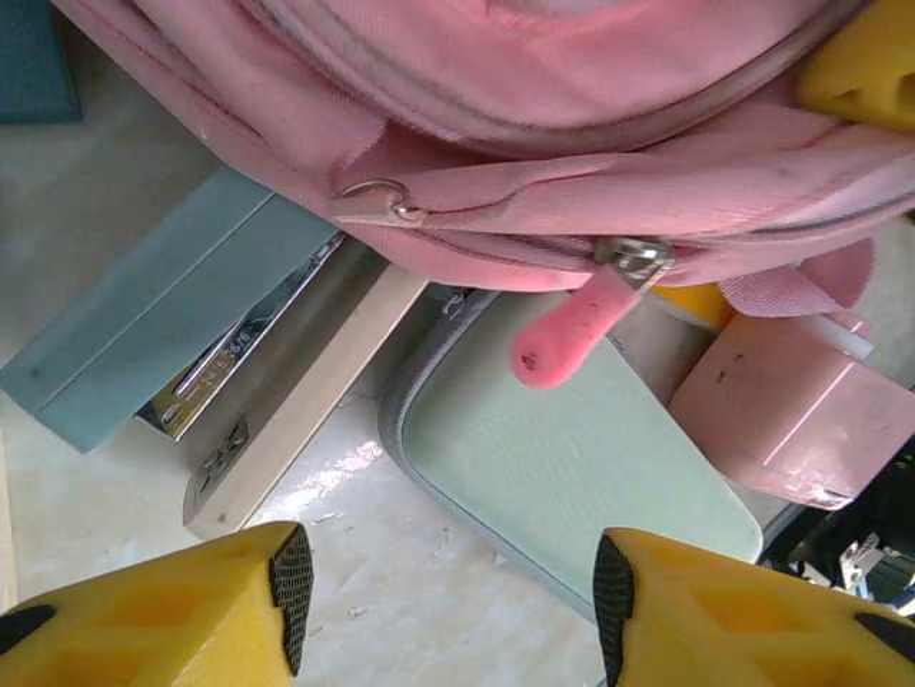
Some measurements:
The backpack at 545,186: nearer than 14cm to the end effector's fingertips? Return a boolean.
True
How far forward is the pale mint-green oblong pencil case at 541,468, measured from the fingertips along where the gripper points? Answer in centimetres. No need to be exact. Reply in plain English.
7cm or so.
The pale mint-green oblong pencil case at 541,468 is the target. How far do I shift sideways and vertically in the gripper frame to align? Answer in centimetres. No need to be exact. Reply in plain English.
The gripper should go 2cm to the right and 4cm down.
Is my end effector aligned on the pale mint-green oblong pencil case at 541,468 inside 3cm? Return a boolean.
False
